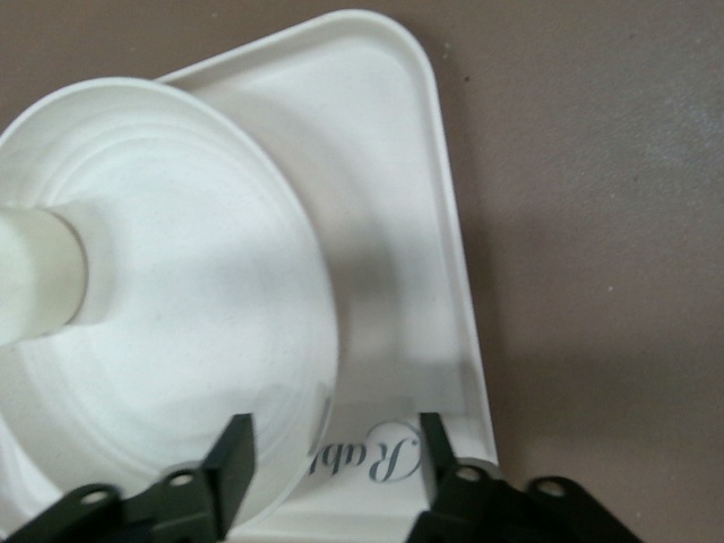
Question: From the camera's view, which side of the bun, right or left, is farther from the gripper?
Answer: left

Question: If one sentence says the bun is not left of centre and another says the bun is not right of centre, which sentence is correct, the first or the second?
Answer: the second

